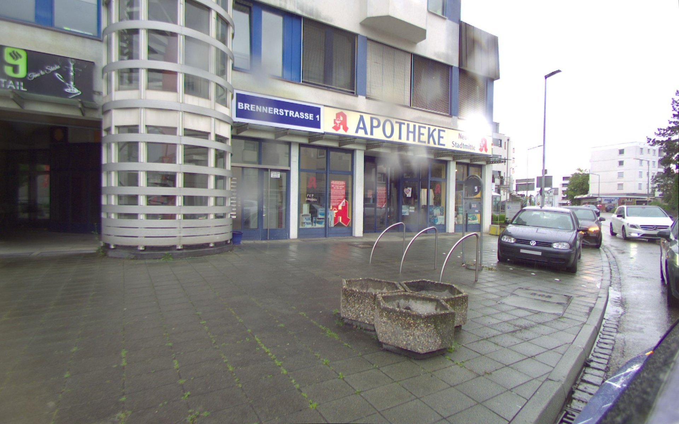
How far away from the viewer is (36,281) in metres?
5.34

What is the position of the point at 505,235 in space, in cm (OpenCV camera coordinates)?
(413, 66, 853)

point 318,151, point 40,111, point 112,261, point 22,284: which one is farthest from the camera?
point 318,151

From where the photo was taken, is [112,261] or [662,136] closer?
[112,261]

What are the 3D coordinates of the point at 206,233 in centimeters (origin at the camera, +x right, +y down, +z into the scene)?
(-288, 55, 787)

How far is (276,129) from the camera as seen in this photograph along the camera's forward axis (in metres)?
10.8

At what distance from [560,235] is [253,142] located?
9103 mm

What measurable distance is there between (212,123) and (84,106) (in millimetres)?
3157

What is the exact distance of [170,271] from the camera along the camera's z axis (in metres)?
7.26

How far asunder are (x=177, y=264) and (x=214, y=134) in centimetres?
291

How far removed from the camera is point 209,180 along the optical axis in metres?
8.01

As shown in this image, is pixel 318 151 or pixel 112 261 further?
pixel 318 151

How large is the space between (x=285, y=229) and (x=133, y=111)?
5371 mm

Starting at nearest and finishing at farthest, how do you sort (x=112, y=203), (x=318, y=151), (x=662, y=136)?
(x=112, y=203) < (x=318, y=151) < (x=662, y=136)

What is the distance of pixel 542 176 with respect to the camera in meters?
19.1

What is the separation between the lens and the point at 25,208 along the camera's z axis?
14255 millimetres

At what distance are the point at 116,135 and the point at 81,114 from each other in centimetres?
177

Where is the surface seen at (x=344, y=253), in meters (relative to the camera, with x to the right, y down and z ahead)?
(0.25, 1.10, 8.72)

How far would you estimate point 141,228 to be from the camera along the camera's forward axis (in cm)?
727

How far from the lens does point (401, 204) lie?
18129mm

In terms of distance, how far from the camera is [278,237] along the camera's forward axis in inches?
437

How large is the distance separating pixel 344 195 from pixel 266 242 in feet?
11.6

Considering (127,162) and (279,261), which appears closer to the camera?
(279,261)
